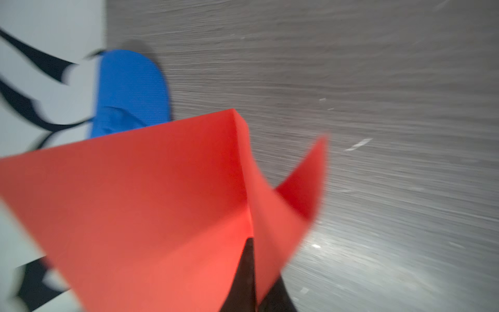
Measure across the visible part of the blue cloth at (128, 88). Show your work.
Actual size ~ 10.0 cm
Edge pixels: (97, 95), (164, 81)
Apparent size = sqrt((164 - 97)**2 + (95 - 81)**2) = 68 px
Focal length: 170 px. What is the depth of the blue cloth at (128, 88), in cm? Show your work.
Distance from the camera = focal length * actual size / apparent size = 170 * 10.0 / 68 = 25.0 cm
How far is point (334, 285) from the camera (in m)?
0.198
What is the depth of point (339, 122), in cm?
18.4
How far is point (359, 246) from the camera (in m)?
0.186
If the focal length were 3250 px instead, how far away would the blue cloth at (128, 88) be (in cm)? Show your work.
Distance from the camera = focal length * actual size / apparent size = 3250 * 10.0 / 68 = 477.9 cm
